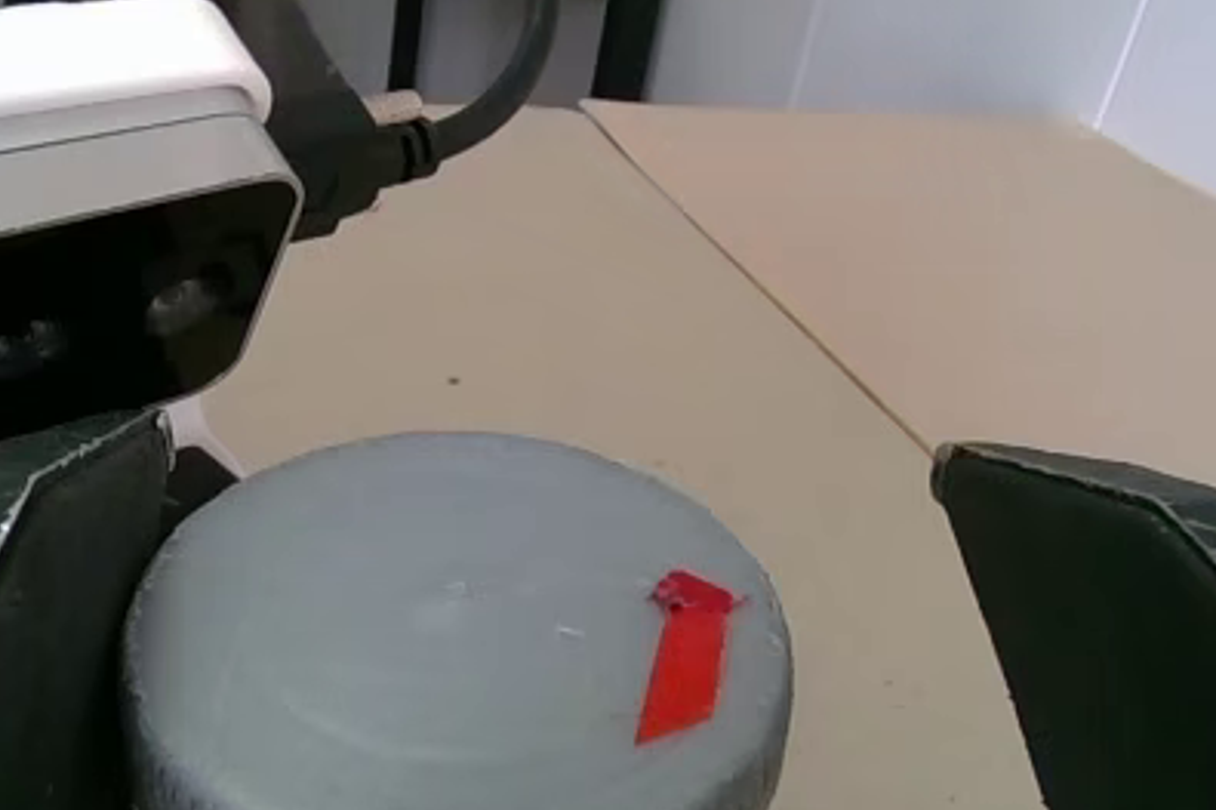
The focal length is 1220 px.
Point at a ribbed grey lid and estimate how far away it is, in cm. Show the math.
Pixel: (460, 685)
Endpoints: (127, 699), (789, 699)
Size in pixels = 789 - 127 = 662 px
Physical size ≈ 4.3 cm
Distance from the camera = focal length × physical size / size in pixels = 1220 × 4.3 / 662 = 7.9 cm
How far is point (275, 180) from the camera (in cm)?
12.6
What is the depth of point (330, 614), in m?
0.08
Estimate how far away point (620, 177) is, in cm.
67.4
